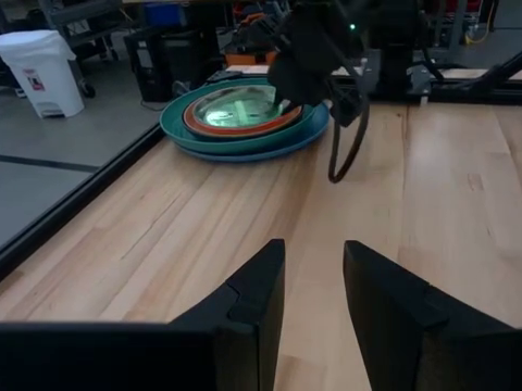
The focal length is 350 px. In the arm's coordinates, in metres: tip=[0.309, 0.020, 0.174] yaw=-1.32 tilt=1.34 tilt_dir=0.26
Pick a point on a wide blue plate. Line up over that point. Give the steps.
Wide blue plate: pixel (247, 158)
Where the gripper would land: below the image
Error right in the image ≈ -0.074 m
Error up in the image ≈ 0.355 m
Image right, in the arm's axes = (cos(yaw), sin(yaw)) = (cos(-1.32), sin(-1.32)) = (0.248, -0.969)
Image up, in the arm's axes = (-sin(yaw), cos(yaw)) = (0.969, 0.248)
Move = error right * image right + error up * image up = -0.074 * (0.248, -0.969) + 0.355 * (0.969, 0.248) = (0.326, 0.160) m
Target = tip + move = (0.309, 0.020) + (0.326, 0.160) = (0.635, 0.180) m
Length of the move = sqrt(0.326^2 + 0.160^2) = 0.363 m
Lined up to begin with (within 0.02 m)? 0.363 >= 0.02, so no
